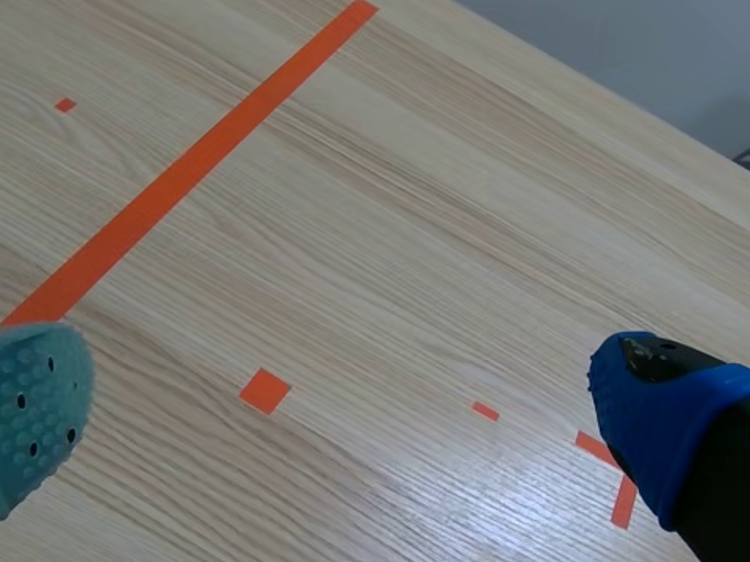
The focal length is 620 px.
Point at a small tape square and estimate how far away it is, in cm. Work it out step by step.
Location: (262, 390)
Edges: (249, 379), (278, 403)
Apparent size = sqrt((278 - 249)^2 + (403 - 379)^2) = 38 px
Actual size ≈ 1.9 cm
Depth = focal length * actual size / apparent size = 620 * 1.9 / 38 = 31.0 cm
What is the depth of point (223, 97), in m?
0.397
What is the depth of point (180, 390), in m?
0.303
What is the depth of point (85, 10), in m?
0.401
